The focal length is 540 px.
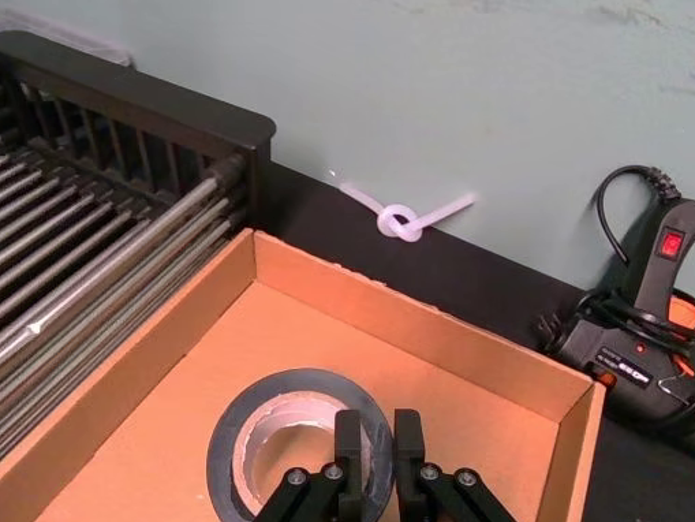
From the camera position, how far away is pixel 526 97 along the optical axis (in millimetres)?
288

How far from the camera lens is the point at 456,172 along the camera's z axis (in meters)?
0.342

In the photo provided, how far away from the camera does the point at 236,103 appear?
1.341ft

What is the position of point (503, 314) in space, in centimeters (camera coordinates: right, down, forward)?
(9.5, 3.3, 32.6)

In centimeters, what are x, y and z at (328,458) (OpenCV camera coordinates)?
(-0.9, 9.3, 25.3)

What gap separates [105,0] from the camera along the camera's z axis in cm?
41.8

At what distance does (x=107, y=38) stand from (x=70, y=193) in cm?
16.1

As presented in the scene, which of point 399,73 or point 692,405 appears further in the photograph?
point 399,73

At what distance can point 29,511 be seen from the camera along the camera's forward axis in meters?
0.218

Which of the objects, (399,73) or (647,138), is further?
(399,73)

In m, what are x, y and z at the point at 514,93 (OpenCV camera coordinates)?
(0.091, -0.091, 0.290)

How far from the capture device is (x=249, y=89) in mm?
394

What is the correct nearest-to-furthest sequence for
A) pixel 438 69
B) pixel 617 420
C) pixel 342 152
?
pixel 617 420
pixel 438 69
pixel 342 152

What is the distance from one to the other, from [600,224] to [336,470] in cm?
23.2

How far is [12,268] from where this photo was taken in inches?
12.03

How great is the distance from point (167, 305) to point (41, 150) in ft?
0.654

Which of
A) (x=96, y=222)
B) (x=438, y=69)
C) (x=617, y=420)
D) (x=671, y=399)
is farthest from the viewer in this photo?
(x=96, y=222)

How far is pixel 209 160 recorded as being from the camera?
0.308 m

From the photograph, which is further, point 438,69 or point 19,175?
point 19,175

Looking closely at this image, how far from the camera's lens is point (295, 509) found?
146 mm

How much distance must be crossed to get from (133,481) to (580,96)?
284 millimetres

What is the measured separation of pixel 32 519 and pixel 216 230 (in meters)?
0.156

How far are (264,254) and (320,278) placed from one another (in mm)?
38
